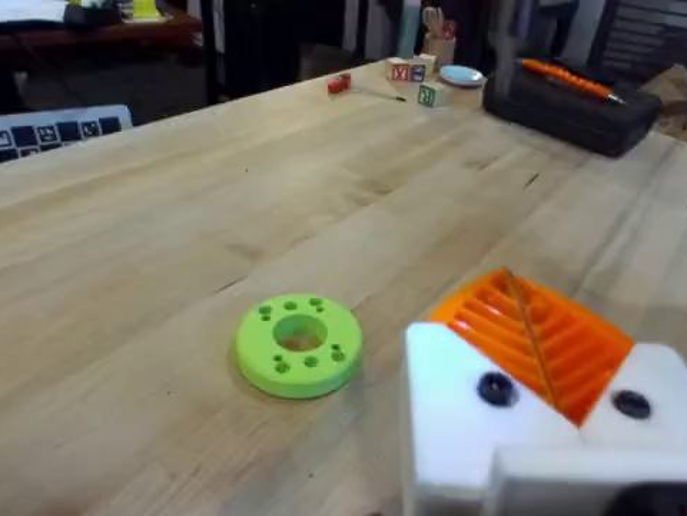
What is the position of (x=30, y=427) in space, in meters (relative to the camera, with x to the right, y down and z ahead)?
(-0.185, 0.101, 0.322)

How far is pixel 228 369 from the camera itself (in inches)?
14.50

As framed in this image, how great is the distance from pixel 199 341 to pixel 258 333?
48 mm

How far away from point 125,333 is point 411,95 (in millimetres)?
637

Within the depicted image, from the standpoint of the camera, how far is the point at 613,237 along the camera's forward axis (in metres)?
0.549

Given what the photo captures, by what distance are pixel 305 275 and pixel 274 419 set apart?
150 millimetres

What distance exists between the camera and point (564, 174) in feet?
2.207

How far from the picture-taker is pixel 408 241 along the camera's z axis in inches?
20.22

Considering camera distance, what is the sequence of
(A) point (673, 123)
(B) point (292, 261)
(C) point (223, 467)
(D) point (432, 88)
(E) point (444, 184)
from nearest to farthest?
(C) point (223, 467) → (B) point (292, 261) → (E) point (444, 184) → (D) point (432, 88) → (A) point (673, 123)

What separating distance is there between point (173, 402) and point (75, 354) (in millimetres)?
83

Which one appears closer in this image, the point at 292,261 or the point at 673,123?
the point at 292,261

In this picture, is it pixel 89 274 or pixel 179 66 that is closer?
pixel 89 274

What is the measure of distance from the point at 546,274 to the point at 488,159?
0.814 ft

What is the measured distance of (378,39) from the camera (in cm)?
275.0

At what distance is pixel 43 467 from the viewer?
302mm

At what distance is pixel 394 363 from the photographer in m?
0.381

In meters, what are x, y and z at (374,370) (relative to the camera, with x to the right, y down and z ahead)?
(0.023, 0.081, 0.375)

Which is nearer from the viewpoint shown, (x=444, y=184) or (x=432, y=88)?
(x=444, y=184)

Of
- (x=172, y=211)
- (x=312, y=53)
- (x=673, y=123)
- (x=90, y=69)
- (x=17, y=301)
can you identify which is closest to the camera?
(x=17, y=301)

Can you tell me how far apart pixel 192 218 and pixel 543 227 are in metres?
0.365

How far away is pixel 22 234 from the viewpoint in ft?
1.564

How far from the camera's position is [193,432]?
1.067 ft

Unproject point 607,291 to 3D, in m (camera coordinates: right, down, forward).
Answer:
(0.247, 0.031, 0.470)
